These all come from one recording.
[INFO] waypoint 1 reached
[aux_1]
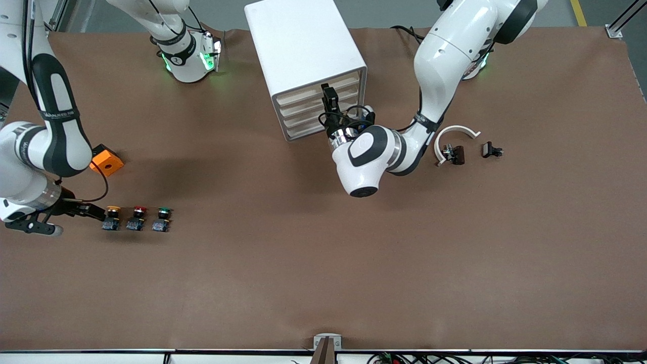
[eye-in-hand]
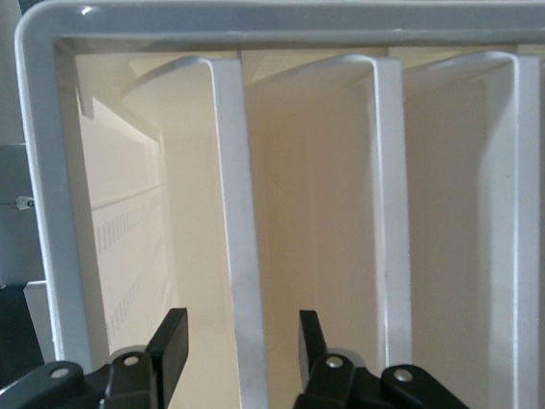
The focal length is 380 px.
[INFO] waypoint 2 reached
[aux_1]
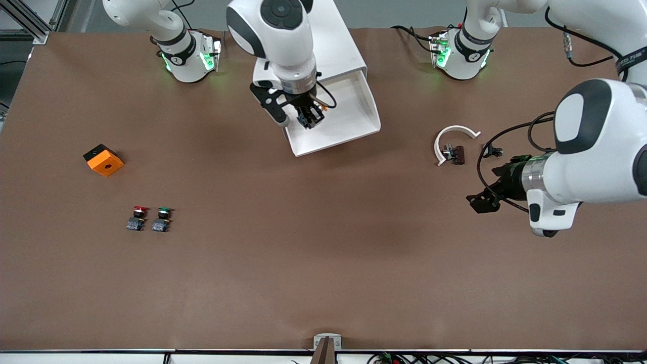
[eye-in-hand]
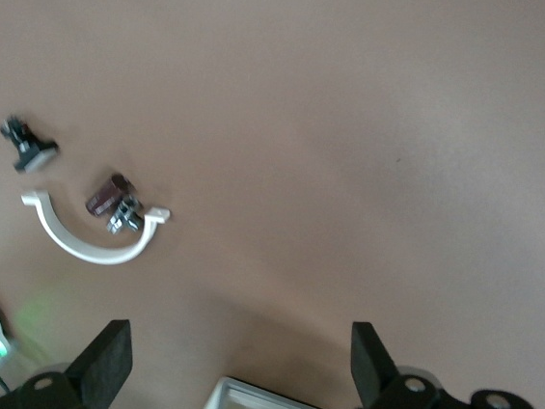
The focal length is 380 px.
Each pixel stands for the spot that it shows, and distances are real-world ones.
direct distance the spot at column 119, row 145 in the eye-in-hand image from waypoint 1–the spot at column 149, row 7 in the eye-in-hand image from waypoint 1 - 0.12m
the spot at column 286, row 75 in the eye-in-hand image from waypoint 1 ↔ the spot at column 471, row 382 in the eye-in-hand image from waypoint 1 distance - 0.20m
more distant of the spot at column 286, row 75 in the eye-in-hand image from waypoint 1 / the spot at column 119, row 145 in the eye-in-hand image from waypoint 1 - the spot at column 119, row 145 in the eye-in-hand image from waypoint 1
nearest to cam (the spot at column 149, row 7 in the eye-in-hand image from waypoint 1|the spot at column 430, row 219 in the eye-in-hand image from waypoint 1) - the spot at column 149, row 7 in the eye-in-hand image from waypoint 1
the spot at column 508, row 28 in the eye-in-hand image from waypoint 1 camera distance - 0.16m
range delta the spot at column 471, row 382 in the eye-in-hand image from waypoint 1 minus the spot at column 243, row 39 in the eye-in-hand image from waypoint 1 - 0.08m
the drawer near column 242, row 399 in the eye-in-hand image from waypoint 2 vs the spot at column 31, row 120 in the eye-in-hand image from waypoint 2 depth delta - 0.17m
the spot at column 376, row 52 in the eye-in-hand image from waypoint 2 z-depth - 0.40m
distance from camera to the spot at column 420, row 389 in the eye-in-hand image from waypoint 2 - 0.10m
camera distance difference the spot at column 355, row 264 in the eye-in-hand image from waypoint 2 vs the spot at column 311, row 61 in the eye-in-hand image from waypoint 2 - 0.12m
